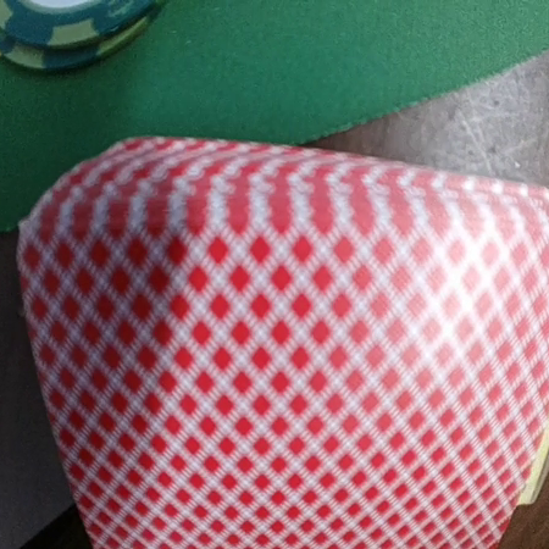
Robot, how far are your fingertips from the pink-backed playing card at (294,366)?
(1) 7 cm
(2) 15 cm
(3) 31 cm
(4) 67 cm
1
